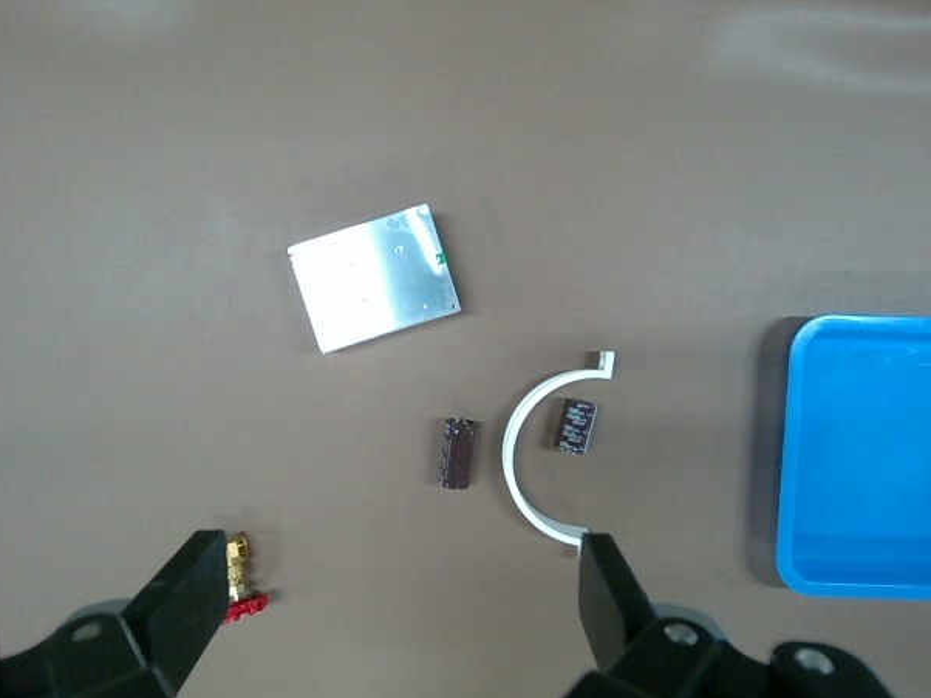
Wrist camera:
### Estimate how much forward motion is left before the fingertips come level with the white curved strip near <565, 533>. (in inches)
Approximately 15.1 inches.

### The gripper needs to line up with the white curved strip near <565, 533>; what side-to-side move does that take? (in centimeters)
12.6 centimeters right.

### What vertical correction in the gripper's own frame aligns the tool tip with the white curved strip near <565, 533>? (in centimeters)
15.3 centimeters down.

